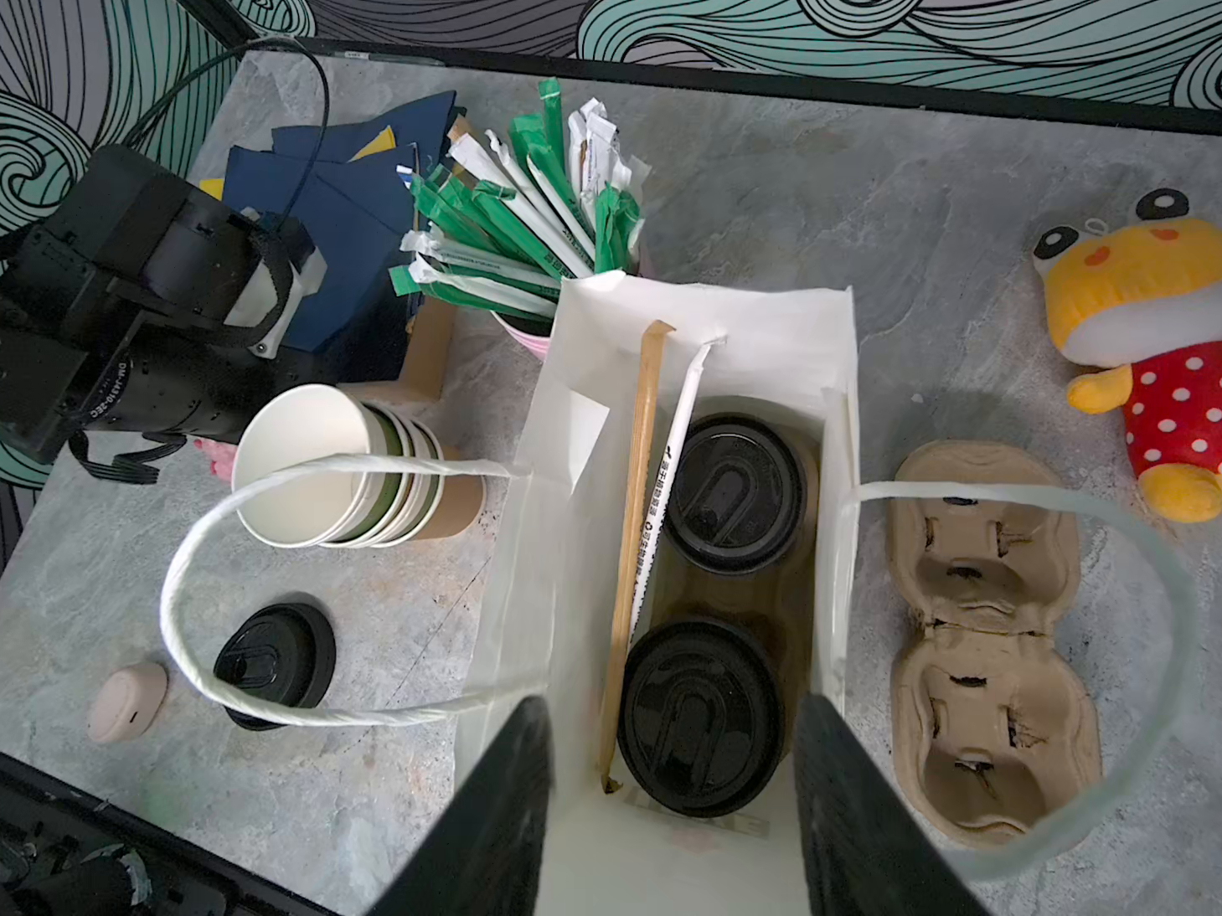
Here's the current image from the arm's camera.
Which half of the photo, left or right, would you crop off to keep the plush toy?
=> Left
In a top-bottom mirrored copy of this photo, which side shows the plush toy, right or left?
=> Right
